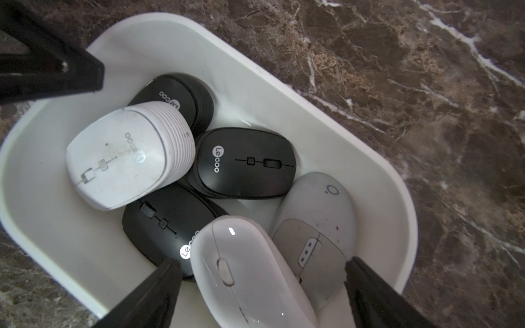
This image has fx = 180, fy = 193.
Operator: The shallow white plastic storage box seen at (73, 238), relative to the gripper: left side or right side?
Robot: left
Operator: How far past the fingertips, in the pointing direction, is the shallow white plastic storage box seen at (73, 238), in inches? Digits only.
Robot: 1.0
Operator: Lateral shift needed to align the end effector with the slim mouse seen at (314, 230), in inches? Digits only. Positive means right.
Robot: +1.5
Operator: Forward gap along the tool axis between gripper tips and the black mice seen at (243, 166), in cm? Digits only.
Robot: 7.2
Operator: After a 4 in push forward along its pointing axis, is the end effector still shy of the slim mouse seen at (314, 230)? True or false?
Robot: false
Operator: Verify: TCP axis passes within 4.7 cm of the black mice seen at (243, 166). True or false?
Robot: true
